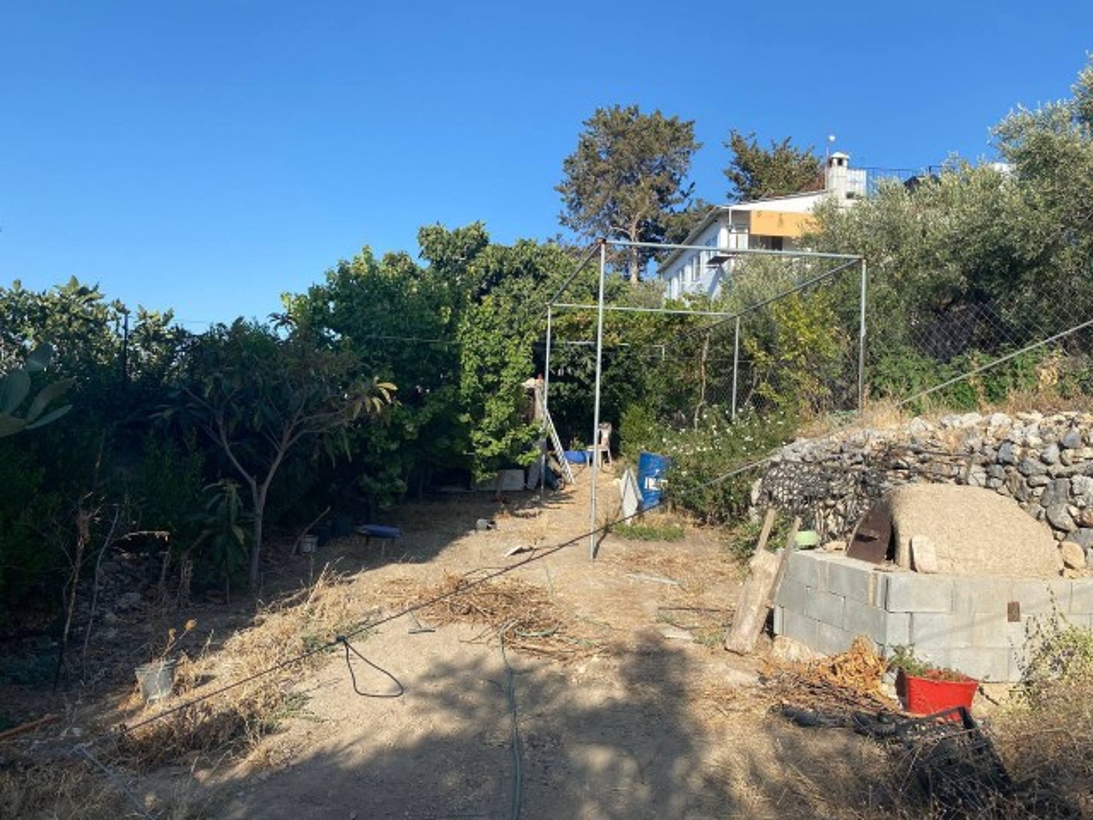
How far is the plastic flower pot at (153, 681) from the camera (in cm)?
516.4
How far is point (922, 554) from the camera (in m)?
5.949
